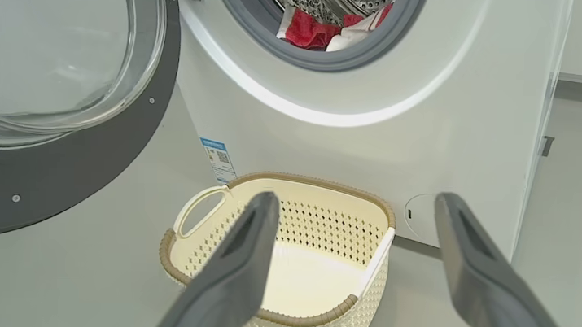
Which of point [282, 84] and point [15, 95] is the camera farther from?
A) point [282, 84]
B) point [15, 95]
A)

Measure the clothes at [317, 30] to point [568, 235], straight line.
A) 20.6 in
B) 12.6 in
A)

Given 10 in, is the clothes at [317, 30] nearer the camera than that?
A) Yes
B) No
B)

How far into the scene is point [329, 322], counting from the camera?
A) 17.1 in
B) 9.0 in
A)

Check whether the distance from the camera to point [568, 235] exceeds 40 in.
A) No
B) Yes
A)

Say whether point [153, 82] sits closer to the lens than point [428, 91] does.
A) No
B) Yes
A)

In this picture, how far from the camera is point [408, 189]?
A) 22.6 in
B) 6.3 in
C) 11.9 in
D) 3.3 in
A)

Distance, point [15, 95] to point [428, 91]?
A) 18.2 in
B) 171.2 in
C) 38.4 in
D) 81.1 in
A)

